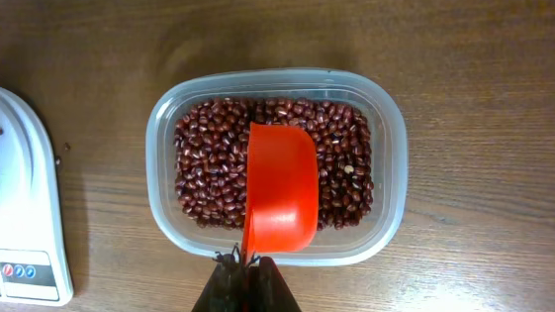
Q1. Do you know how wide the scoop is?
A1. 2.8 centimeters

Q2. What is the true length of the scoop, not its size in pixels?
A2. 5.0 centimeters

